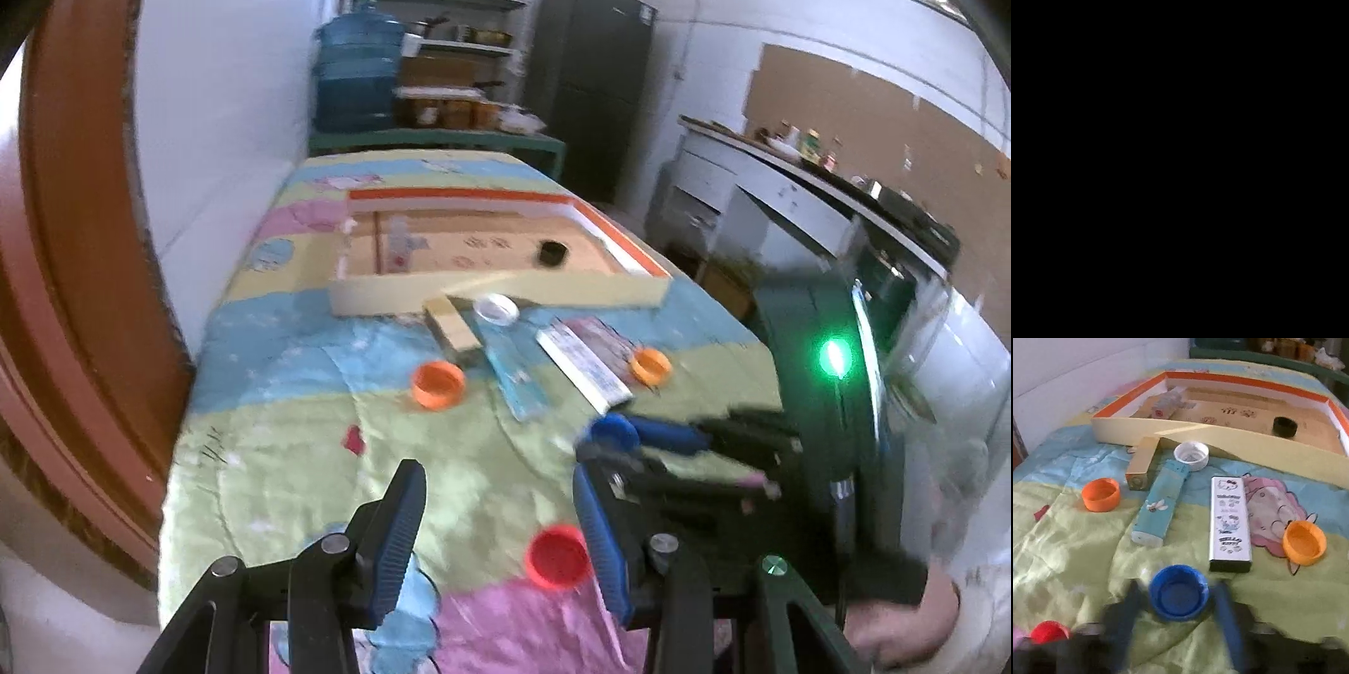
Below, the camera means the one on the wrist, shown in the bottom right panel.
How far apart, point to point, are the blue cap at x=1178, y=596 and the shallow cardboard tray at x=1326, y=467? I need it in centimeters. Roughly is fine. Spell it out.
Seventeen centimetres
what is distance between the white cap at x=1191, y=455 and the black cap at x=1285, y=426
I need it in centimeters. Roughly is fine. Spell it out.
Fourteen centimetres
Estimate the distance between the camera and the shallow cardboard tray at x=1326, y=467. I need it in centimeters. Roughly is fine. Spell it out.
Eighteen centimetres
